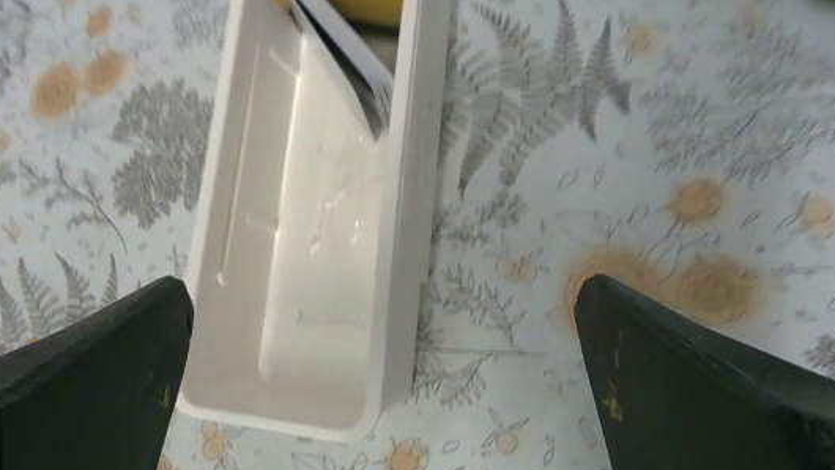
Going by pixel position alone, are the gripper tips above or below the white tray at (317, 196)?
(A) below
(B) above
A
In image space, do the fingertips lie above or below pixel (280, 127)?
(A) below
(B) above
A
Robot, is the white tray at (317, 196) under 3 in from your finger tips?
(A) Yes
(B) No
B
